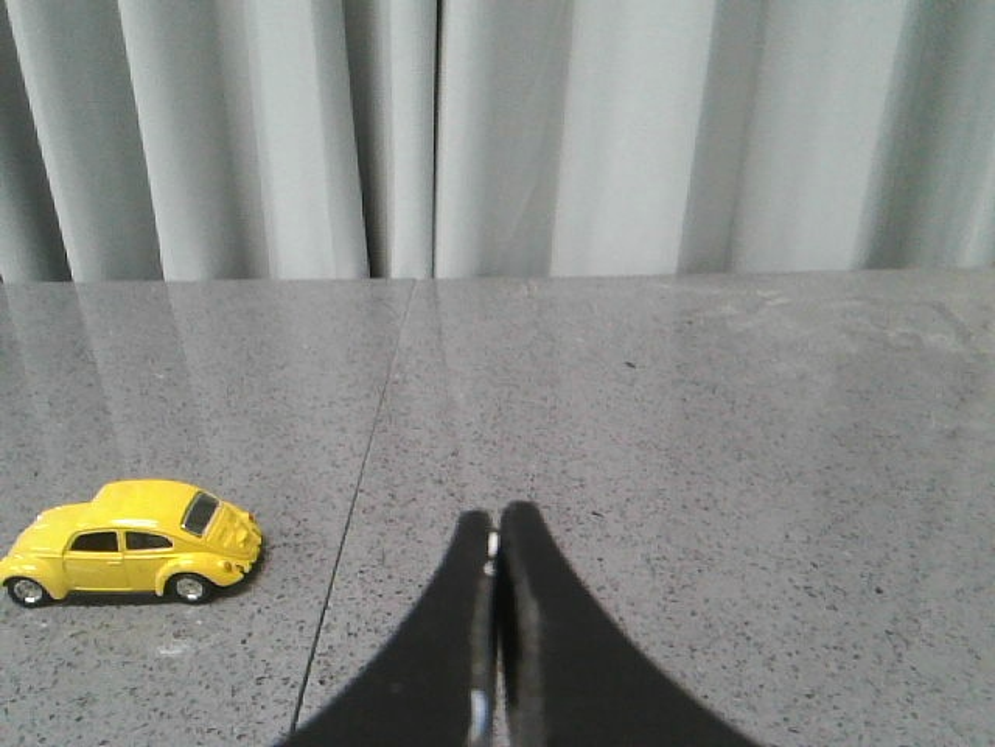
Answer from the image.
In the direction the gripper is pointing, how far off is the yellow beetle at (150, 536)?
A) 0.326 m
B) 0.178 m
B) 0.178 m
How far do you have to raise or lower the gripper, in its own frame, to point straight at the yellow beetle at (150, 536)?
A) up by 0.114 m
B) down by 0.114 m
B) down by 0.114 m
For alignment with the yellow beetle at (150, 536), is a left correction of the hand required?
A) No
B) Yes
B) Yes
